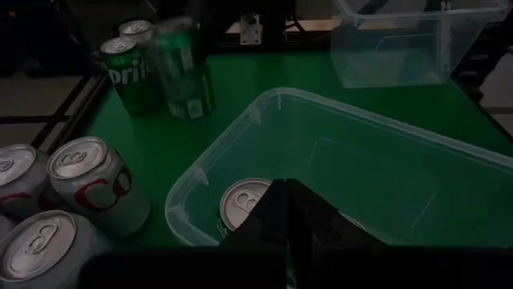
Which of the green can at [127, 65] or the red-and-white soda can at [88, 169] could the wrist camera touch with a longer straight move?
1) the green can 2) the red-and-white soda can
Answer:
1
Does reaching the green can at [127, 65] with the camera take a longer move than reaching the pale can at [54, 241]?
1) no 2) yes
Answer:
2
